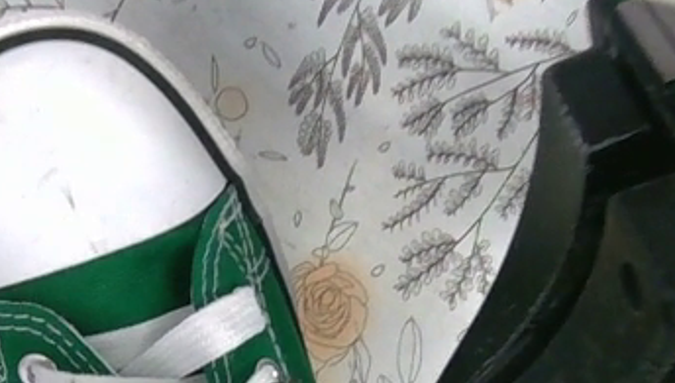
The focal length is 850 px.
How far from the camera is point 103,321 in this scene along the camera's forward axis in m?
0.182

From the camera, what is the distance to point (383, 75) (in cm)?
26.3

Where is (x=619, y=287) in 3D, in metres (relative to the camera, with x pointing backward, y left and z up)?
(-0.122, -0.041, -0.014)

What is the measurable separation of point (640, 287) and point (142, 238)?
0.110m

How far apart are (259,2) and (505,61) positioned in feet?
0.275

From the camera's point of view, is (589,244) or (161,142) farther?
(161,142)

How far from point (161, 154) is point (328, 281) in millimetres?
77

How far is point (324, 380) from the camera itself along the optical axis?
0.810ft

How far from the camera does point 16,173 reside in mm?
180

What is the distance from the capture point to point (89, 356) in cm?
17.7

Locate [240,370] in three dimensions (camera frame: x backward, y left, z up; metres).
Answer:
(-0.182, 0.021, -0.039)

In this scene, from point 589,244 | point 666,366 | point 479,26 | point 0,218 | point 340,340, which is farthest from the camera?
point 479,26

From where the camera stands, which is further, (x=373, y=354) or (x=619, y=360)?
(x=373, y=354)

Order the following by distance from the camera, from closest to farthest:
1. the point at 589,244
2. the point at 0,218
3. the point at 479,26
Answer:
1. the point at 589,244
2. the point at 0,218
3. the point at 479,26

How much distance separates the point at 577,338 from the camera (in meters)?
0.136

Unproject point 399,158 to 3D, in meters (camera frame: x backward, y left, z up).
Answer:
(-0.263, -0.019, 0.010)

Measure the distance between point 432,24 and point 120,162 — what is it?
0.124 metres

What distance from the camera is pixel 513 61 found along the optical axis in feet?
0.927

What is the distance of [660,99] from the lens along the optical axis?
123 millimetres

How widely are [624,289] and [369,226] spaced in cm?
14.1

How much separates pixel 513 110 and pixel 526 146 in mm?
12

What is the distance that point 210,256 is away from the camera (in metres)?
0.187

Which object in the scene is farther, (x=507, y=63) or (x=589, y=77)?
(x=507, y=63)
